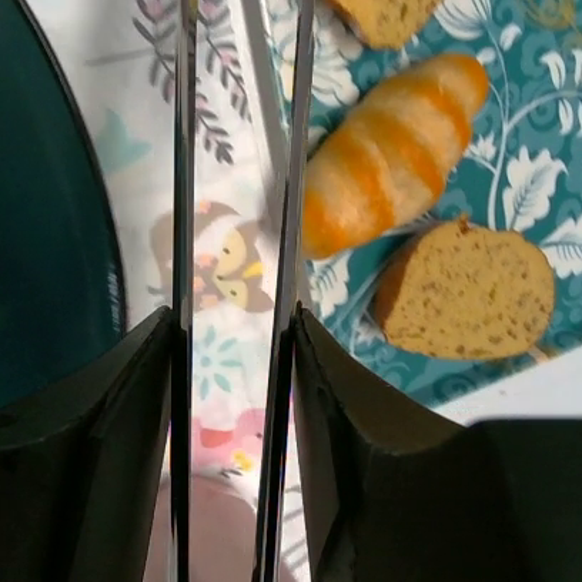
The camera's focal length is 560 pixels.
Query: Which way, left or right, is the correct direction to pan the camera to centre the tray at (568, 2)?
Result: Right
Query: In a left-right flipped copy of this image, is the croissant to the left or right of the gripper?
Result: Left
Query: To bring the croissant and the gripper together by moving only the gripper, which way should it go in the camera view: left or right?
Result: Right
